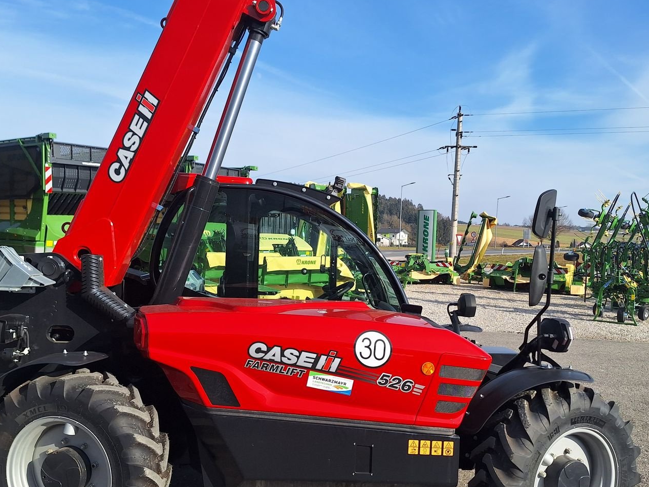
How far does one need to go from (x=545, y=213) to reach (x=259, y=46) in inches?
76.1

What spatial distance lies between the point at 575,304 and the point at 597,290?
2.96 m

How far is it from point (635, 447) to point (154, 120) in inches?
132

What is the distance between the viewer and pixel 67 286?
3382 millimetres

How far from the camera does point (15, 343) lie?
10.8 ft

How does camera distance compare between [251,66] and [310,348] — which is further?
[251,66]

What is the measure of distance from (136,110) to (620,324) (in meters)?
13.1

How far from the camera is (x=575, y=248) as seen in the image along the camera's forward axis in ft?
51.3

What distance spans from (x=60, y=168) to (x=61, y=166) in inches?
1.8

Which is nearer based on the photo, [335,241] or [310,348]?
[310,348]

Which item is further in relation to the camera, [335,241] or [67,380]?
[335,241]

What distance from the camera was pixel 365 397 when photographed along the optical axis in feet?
10.3

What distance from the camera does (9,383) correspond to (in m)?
3.22

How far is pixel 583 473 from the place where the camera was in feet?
10.9

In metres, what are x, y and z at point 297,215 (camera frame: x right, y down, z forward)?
(-0.17, -0.17, 3.78)

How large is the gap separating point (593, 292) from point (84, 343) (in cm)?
1393

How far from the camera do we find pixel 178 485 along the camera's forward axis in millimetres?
4015

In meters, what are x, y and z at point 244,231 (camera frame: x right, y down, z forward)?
(-0.49, -0.07, 3.68)

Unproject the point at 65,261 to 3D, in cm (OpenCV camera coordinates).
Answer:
(-149, 11, 340)

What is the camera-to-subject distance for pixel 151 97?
11.7 feet

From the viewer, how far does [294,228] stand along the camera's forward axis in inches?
147
